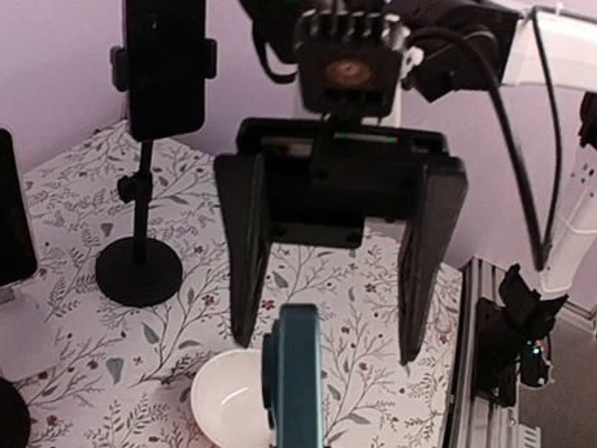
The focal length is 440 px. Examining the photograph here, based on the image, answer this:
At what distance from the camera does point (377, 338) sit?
558 mm

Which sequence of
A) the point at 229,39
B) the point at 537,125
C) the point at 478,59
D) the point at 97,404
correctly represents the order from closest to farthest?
the point at 478,59, the point at 97,404, the point at 537,125, the point at 229,39

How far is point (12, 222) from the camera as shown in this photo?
34.9 cm

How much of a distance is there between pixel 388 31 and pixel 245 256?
0.333 feet

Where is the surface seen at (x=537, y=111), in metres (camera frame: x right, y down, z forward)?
(0.375, -0.181, 0.613)

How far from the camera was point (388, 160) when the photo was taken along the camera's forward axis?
0.188 meters

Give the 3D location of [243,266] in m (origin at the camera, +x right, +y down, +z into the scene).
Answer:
(-0.022, 0.017, 0.176)

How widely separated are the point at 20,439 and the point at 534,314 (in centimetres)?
58.2

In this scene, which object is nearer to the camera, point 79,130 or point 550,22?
point 550,22

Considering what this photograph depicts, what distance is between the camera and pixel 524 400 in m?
0.529

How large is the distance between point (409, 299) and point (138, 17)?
285 millimetres

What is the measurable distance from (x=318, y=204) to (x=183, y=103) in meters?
0.202

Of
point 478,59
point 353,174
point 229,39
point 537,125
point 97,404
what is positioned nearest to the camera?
point 353,174

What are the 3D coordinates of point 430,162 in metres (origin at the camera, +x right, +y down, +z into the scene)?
(0.058, -0.027, 0.187)

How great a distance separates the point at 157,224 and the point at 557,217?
1.706ft

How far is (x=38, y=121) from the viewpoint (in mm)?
620

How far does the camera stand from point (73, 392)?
1.254 feet

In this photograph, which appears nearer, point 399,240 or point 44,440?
point 44,440

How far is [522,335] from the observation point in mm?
524

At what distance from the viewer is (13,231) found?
35.2cm

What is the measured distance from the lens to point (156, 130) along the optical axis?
1.191 feet

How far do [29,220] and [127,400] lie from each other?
202mm

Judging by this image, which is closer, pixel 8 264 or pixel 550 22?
pixel 550 22
